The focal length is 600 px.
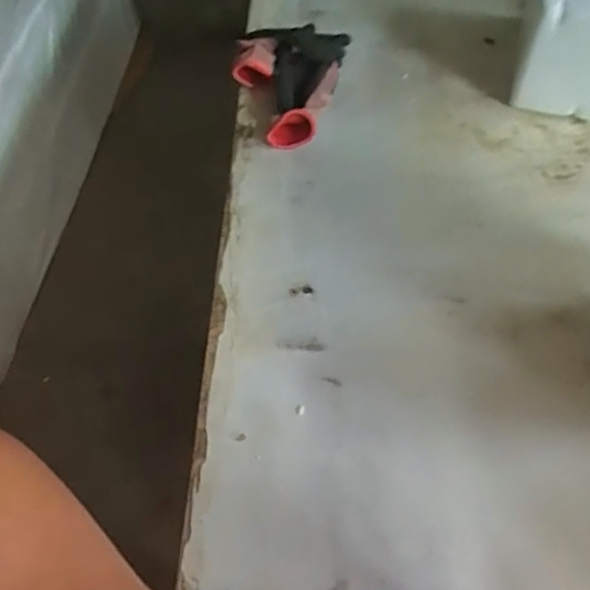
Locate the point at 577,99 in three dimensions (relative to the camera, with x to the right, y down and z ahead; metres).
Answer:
(0.358, -0.247, 0.724)

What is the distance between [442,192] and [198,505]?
0.420 meters

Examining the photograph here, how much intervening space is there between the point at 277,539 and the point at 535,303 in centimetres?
34.9

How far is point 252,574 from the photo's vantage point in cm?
54.6

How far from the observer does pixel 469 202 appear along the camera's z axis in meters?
0.682

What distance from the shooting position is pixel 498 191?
2.277 ft

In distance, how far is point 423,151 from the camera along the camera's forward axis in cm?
71.9

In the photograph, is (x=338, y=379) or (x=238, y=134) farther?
(x=238, y=134)

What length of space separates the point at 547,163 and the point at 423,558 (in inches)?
19.11

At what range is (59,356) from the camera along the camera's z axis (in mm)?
1529

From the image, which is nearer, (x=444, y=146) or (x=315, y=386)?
(x=315, y=386)

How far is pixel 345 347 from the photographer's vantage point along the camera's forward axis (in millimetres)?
613

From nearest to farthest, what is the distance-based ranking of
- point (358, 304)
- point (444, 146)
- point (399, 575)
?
1. point (399, 575)
2. point (358, 304)
3. point (444, 146)

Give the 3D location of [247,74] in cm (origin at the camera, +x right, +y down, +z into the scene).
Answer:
(-6.0, -27.9, 75.0)

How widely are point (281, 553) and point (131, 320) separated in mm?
1142

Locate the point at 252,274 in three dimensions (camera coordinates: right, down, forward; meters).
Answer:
(-0.045, -0.022, 0.648)

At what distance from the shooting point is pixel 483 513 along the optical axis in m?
0.553

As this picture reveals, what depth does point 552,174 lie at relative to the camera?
0.714 meters

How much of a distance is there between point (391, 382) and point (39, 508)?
15.18 inches

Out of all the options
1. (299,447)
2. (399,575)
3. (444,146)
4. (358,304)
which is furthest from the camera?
(444,146)

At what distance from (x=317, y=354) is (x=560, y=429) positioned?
0.795 ft

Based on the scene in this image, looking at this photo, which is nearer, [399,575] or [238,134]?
[399,575]

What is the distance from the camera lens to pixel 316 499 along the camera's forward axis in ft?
1.850
